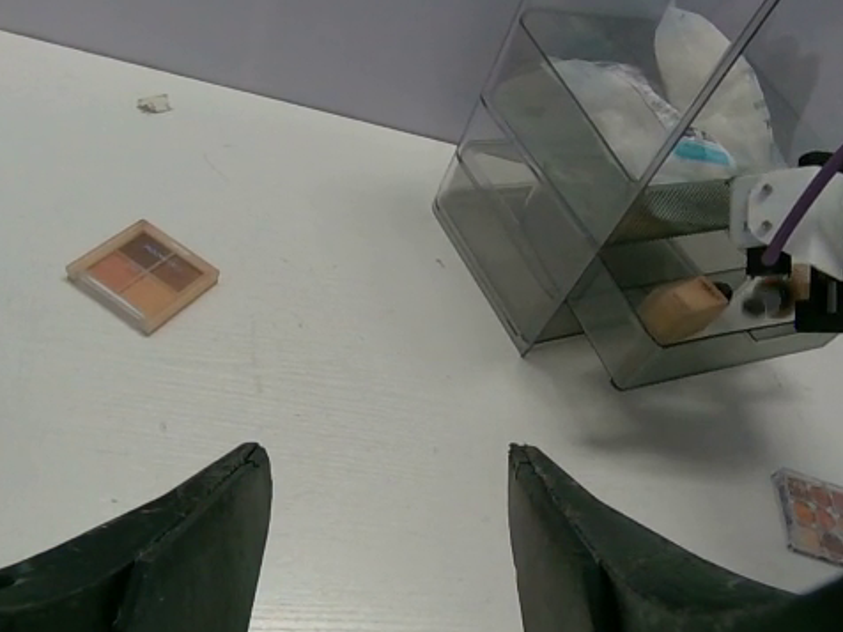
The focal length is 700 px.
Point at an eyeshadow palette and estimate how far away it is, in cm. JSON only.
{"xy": [139, 273], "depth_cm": 45.1}
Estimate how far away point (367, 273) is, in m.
0.525
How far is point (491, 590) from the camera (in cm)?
40.3
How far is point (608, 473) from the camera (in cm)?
48.4
